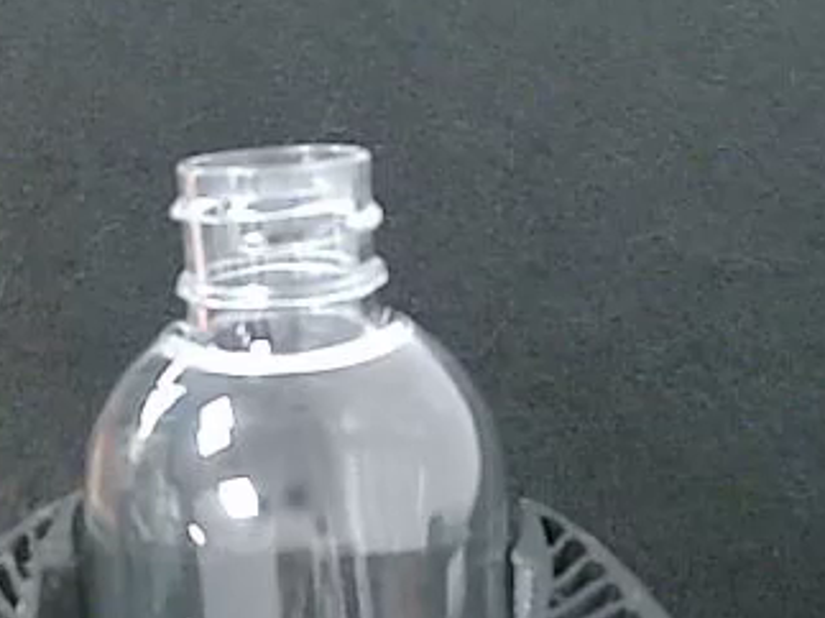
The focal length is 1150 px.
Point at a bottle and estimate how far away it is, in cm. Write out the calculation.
Position in the image: (295, 517)
Edge pixels: (90, 555), (504, 555)
Span in pixels = 504 - 90 = 414 px
Physical span ≈ 4.0 cm
Distance from the camera = focal length · physical span / span in pixels = 1150 · 4.0 / 414 = 11.1 cm
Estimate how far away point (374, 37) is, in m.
0.317
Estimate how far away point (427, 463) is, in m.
0.108
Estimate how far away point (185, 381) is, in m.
0.111
